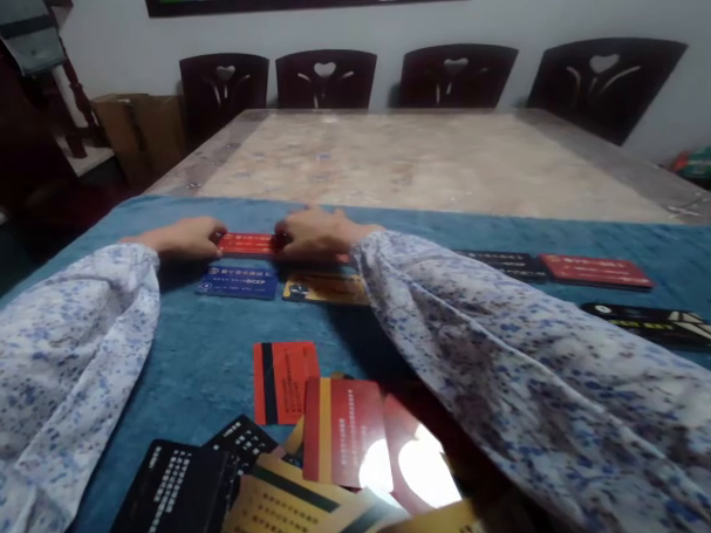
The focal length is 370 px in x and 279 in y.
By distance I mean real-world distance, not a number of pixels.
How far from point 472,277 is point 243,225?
339mm

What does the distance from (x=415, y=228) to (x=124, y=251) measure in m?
0.39

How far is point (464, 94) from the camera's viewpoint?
1.63 meters

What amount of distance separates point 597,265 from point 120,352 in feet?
1.67

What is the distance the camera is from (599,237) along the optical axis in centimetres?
58.6

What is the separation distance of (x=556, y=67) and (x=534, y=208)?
1383 mm

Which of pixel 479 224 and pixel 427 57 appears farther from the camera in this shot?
pixel 427 57

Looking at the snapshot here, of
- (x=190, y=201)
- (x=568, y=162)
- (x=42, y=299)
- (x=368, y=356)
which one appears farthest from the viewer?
(x=568, y=162)

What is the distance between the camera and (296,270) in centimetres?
42.1

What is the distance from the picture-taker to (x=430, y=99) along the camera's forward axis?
5.417 ft

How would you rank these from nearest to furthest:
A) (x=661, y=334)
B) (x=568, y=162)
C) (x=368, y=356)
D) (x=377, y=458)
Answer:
(x=377, y=458) → (x=368, y=356) → (x=661, y=334) → (x=568, y=162)

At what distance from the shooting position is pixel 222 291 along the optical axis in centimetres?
37.7

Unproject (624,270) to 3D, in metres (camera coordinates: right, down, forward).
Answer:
(0.282, 0.001, 0.508)

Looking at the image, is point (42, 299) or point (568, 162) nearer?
point (42, 299)

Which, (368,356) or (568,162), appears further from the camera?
(568,162)

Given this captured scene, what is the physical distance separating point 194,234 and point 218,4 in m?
1.77

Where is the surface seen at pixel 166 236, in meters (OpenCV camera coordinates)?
(-0.181, -0.036, 0.324)

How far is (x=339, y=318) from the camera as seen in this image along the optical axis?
377 millimetres

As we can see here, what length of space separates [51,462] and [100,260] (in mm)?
165

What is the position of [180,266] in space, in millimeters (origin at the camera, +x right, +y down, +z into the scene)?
(-198, 2, 391)

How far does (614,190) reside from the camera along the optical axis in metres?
0.74

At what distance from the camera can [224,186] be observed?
61.8cm

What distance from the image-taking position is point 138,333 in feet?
0.84
